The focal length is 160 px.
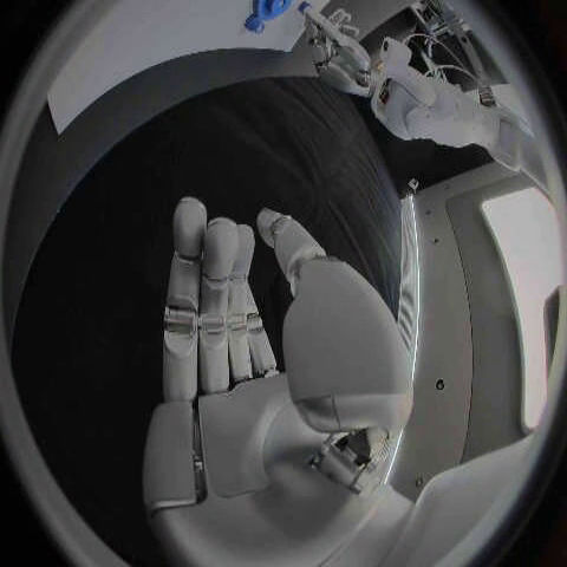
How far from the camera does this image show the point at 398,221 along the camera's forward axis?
2139 millimetres

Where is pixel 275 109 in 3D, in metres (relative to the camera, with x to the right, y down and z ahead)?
(-0.018, -0.911, 0.809)

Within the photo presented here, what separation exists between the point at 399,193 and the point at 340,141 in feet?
6.455

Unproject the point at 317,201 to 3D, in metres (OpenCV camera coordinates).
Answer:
(0.252, -0.431, 0.979)

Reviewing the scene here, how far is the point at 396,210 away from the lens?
82.93 inches

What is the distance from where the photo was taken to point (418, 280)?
69.78 inches

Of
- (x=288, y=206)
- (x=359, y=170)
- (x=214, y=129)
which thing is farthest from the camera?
(x=359, y=170)

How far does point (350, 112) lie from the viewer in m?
1.463

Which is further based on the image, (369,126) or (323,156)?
(369,126)

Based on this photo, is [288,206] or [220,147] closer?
[220,147]

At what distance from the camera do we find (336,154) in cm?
116.4

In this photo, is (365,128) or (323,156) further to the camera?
(365,128)

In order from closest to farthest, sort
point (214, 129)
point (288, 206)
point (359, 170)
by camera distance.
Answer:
point (214, 129)
point (288, 206)
point (359, 170)

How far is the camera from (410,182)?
2.016 m

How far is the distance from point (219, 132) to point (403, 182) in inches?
119.99

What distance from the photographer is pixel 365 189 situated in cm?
143.8

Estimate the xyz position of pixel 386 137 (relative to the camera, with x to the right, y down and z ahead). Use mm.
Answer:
(1709, -1848, 1779)

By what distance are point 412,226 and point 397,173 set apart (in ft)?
2.617

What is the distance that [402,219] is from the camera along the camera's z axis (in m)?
2.211

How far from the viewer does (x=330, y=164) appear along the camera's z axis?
1099 millimetres

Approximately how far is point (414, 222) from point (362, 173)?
1.465m

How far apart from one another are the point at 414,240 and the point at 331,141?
1922 mm

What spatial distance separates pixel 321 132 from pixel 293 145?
437 mm
